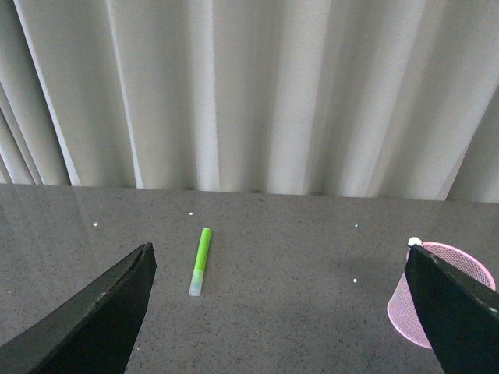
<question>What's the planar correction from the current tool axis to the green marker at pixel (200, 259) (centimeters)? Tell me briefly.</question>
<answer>Go 8.2 cm left and 25.5 cm down.</answer>
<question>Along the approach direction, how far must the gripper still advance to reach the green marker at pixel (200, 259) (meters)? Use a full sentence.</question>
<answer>Projected onto the approach axis, the distance from the fingertips to the green marker at pixel (200, 259) comes to 0.277 m.</answer>
